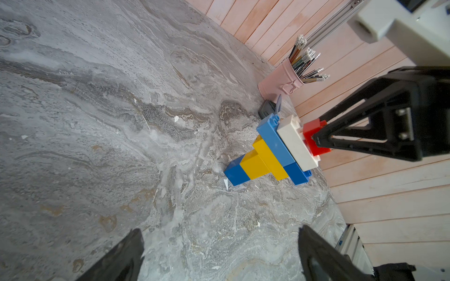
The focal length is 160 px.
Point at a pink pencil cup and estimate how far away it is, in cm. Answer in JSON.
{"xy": [282, 82], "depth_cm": 46.4}
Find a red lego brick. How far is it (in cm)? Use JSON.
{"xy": [313, 126], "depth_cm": 18.6}
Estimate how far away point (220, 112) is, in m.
0.333
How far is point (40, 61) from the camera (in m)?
0.167
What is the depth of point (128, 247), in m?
0.079
